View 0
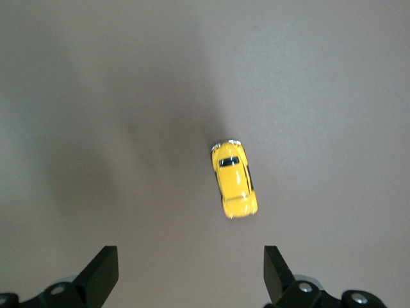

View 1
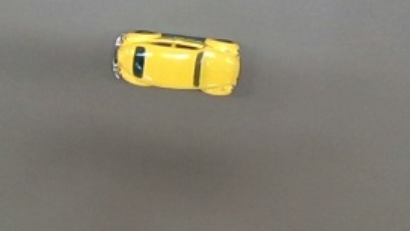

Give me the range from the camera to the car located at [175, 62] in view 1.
Approx. 484 millimeters
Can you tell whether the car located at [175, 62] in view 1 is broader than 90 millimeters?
No
